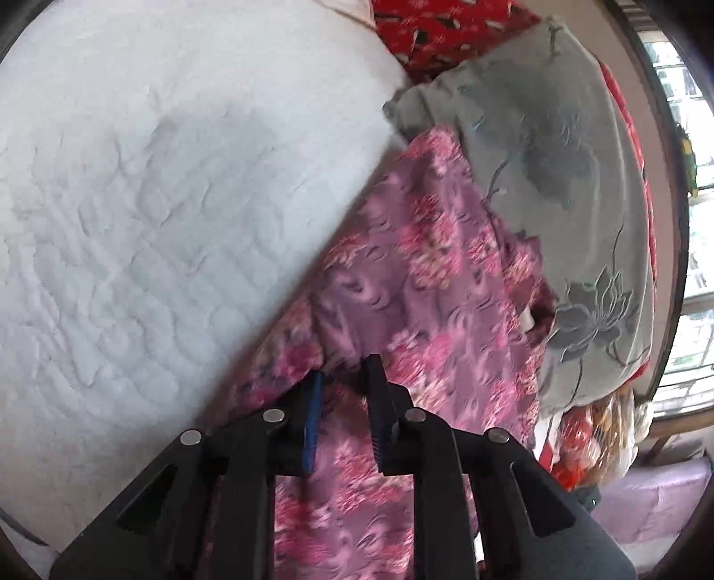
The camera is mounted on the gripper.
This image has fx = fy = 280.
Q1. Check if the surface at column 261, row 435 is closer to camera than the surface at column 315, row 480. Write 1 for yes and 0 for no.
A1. 1

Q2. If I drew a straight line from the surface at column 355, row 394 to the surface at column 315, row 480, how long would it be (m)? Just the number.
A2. 0.041

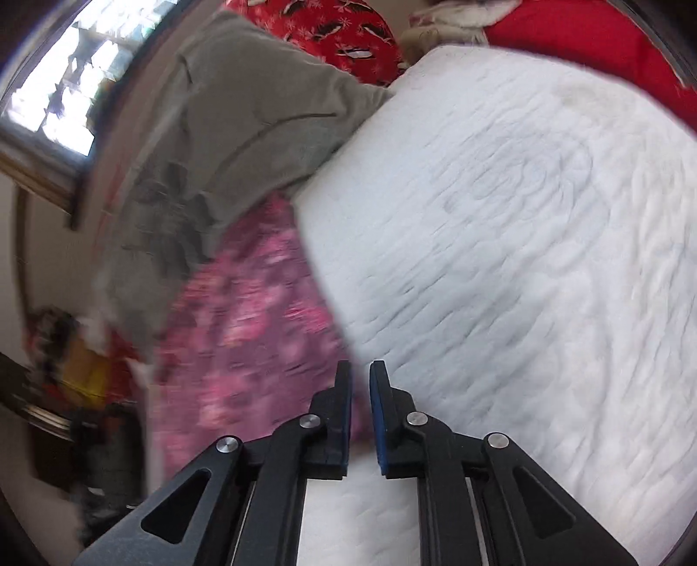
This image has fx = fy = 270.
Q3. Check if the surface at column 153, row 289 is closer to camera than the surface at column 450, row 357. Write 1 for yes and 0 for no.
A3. 0

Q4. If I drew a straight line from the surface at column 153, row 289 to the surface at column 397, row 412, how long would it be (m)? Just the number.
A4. 0.414

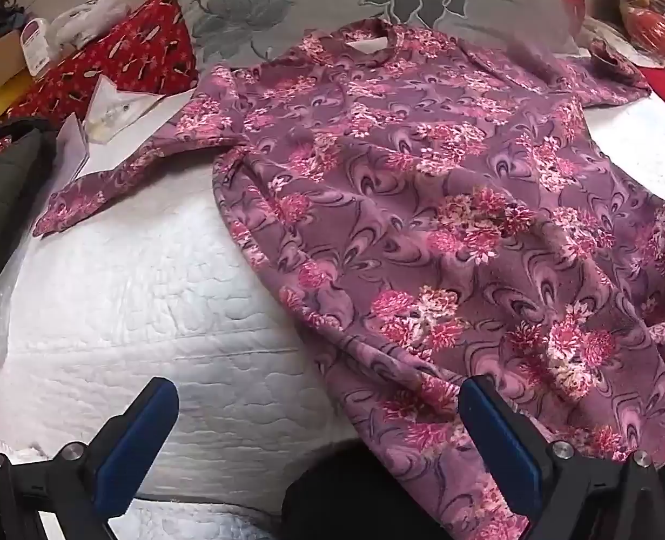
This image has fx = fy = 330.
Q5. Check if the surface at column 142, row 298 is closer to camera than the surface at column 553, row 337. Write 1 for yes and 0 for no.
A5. 0

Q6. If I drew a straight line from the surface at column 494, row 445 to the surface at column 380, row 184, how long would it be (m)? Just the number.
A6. 0.184

